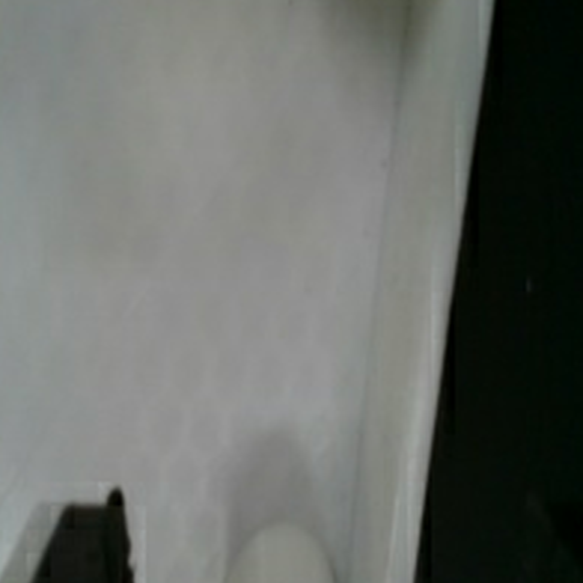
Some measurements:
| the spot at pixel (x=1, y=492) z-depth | 12.1 cm. |
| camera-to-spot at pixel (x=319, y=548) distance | 13.2 cm. |
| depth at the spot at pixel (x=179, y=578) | 13.3 cm. |
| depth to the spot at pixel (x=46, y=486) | 12.3 cm. |
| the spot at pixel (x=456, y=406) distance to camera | 13.6 cm. |
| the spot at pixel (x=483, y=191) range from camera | 12.5 cm. |
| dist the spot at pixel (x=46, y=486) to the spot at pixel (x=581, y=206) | 14.9 cm. |
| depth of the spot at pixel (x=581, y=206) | 12.9 cm. |
